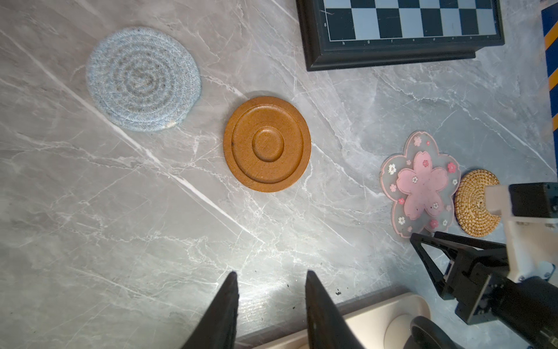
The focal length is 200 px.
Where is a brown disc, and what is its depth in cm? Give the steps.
Location: (267, 144)
Edges: (223, 144), (310, 144)
Span in pixels = 310 - 223 = 87 px
Actual span ≈ 10.8 cm
Distance = focal length · actual span / span in pixels = 200 · 10.8 / 87 = 24.8 cm
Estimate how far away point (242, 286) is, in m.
0.239
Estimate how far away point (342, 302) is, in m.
0.271
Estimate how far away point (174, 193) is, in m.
0.221
